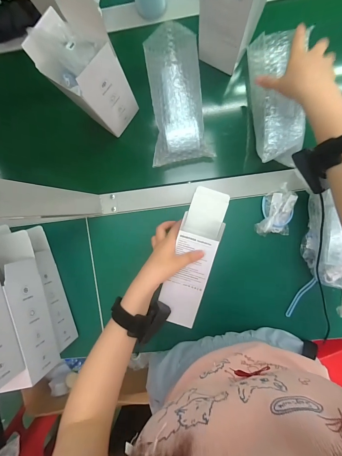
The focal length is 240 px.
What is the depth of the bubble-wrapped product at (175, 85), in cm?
43.1
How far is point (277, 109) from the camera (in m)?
0.393
